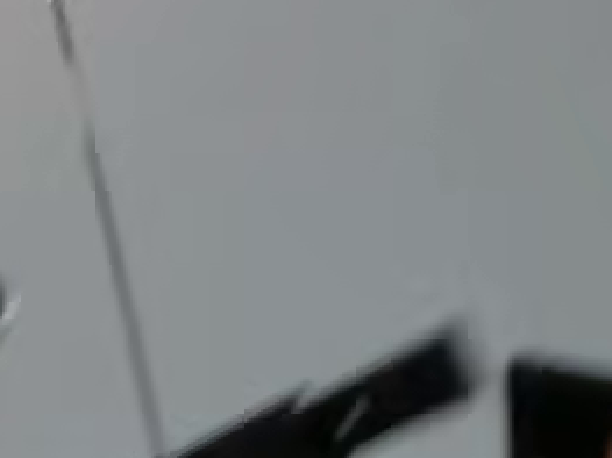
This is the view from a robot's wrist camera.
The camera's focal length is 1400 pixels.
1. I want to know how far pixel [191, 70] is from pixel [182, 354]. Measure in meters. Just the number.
0.169
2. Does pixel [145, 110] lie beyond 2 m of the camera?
no
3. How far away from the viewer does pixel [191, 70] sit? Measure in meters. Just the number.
0.849
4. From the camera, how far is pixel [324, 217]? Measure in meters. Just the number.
0.869
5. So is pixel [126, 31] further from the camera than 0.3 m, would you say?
yes
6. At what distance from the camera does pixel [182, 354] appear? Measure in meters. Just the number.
0.853
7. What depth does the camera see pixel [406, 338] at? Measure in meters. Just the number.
0.882
